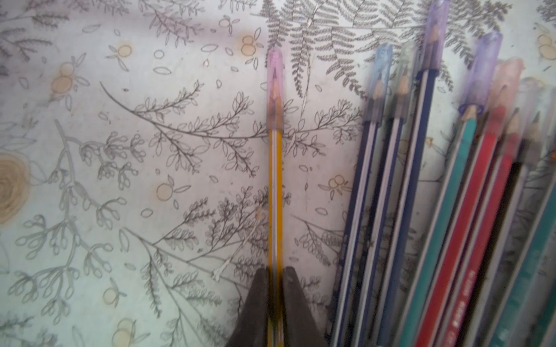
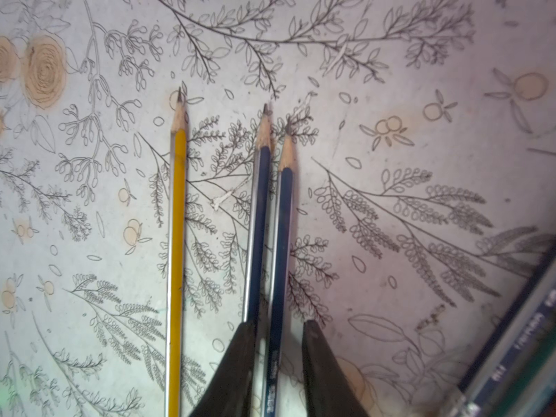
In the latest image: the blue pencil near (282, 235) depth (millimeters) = 97
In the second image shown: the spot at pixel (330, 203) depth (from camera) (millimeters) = 95
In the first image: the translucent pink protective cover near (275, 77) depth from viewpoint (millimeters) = 116
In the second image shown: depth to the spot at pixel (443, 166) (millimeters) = 83
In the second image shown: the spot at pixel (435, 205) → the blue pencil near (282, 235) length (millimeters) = 57
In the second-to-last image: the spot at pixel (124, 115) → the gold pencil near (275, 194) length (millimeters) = 101
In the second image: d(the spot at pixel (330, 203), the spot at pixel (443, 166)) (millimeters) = 41
